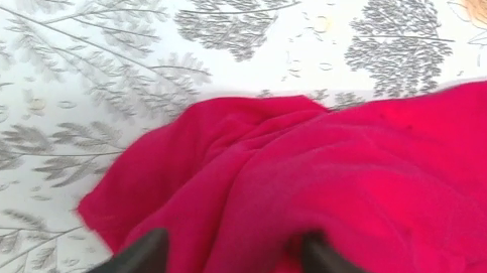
Estimate how much forward motion is left before the fingertips draw even with the fabric at x=437, y=191. Use m. Reply in plain English.

Along the tool axis, the fabric at x=437, y=191 sits beyond the tool tip by 0.048 metres.

what sideways move puts the gripper in line with the fabric at x=437, y=191, in m? Reply in plain English.

To line the gripper up with the fabric at x=437, y=191, it needs to move 0.105 metres to the right.

